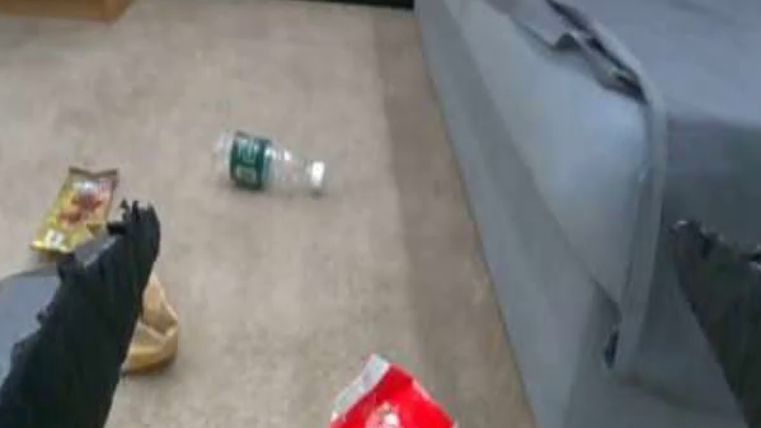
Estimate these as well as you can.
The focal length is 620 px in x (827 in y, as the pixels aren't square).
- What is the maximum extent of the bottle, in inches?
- 7.0 inches.
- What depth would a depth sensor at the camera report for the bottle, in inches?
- 37.8 inches.
